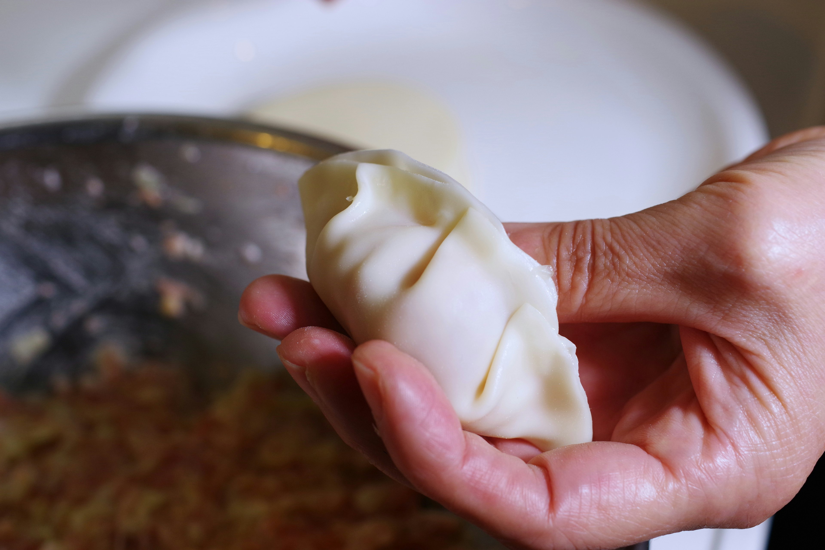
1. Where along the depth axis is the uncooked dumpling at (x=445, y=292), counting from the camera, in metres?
0.152
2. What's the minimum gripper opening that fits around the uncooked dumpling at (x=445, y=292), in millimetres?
35
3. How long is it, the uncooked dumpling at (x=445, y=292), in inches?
2.9
